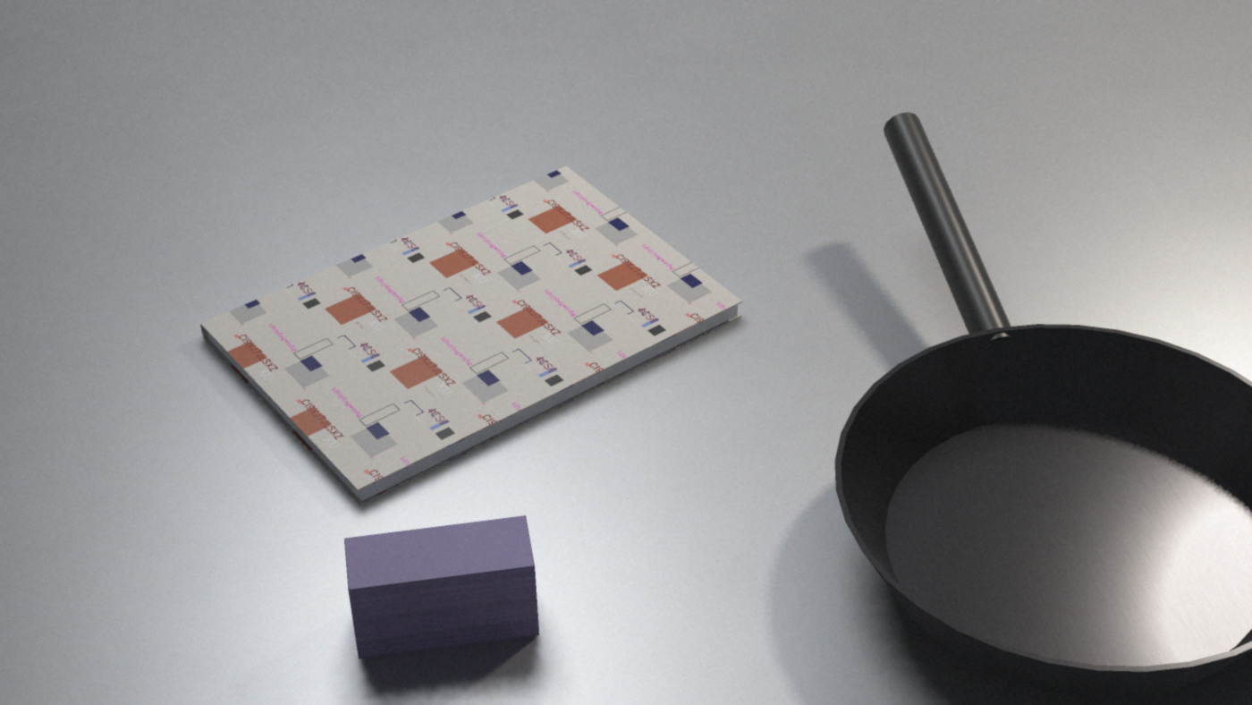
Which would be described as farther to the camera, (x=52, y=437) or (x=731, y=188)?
(x=731, y=188)

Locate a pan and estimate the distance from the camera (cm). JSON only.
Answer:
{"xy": [1053, 486], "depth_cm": 102.2}

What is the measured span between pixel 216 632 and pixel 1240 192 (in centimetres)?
66.5

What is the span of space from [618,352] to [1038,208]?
0.953 feet

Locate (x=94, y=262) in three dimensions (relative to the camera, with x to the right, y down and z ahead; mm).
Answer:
(-313, -53, 1188)

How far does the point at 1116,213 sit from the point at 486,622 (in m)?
0.493

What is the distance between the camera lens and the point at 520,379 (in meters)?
1.082

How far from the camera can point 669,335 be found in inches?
43.67

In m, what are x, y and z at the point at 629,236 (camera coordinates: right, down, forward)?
(0.002, -0.068, 1.180)

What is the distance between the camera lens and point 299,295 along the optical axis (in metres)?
1.142

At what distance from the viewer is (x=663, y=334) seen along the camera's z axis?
3.641 ft

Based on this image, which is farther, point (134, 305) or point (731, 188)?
point (731, 188)

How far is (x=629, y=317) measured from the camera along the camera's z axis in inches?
44.17

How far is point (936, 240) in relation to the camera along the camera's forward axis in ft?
3.620

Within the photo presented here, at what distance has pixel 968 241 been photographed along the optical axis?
1.097 m

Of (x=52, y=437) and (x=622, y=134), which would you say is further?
(x=622, y=134)

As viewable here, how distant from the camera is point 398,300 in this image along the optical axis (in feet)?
3.731

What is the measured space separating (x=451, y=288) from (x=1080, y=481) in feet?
1.199
